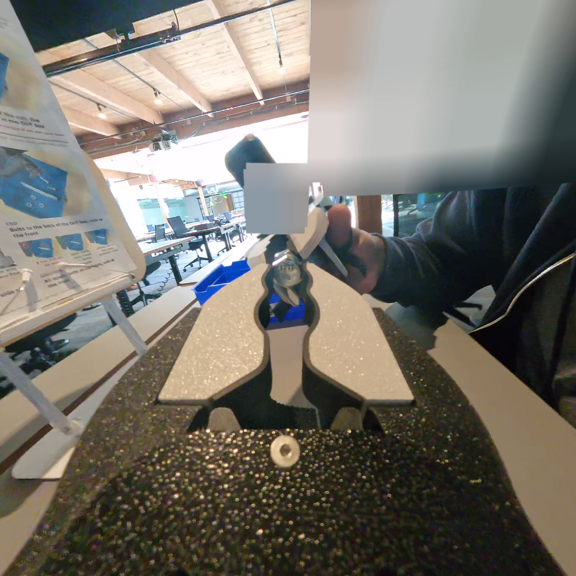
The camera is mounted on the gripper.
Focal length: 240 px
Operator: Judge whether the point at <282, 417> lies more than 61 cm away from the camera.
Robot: No
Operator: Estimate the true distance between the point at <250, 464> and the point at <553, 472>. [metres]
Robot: Around 0.277 m
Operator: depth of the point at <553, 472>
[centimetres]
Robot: Around 18.7 cm
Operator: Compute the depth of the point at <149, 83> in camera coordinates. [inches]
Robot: Around 170.6 in
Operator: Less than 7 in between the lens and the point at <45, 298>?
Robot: No
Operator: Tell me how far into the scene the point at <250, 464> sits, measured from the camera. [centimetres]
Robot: Around 4.7 cm
